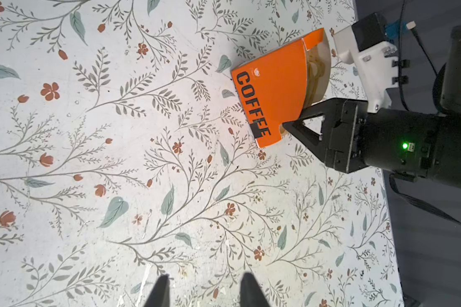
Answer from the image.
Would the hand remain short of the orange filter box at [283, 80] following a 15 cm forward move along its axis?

Yes

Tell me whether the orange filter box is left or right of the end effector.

right

